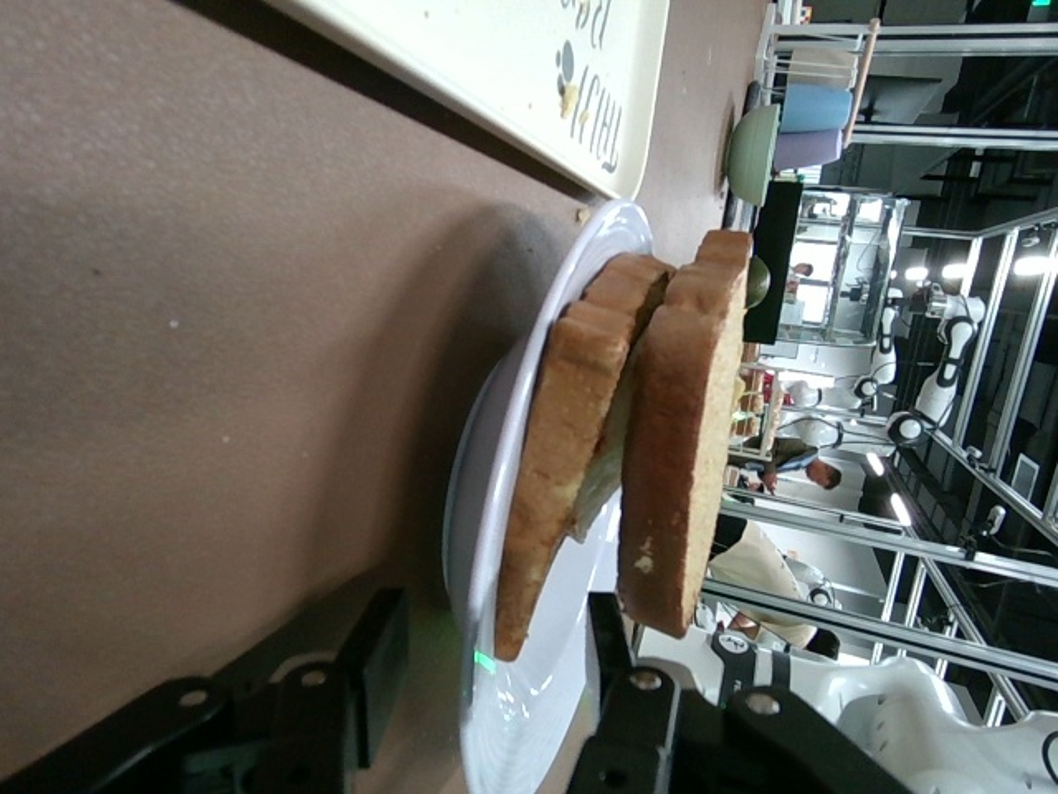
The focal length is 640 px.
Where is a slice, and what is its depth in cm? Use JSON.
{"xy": [685, 373], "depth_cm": 16.0}
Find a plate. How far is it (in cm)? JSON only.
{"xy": [519, 703], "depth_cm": 22.7}
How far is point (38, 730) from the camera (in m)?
0.088
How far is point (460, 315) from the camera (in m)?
0.188
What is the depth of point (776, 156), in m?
1.150
